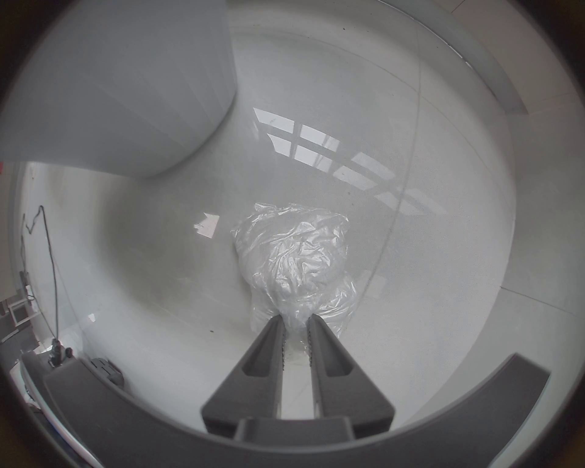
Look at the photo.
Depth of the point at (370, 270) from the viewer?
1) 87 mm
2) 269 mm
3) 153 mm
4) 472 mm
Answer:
3) 153 mm
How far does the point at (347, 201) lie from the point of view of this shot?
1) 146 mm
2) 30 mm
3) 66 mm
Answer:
1) 146 mm
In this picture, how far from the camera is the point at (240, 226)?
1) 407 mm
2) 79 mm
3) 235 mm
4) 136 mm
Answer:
4) 136 mm
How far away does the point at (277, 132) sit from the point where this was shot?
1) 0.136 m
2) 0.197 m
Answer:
1) 0.136 m
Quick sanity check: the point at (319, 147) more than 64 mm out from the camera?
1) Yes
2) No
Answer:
1) Yes
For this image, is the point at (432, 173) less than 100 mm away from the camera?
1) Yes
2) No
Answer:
2) No
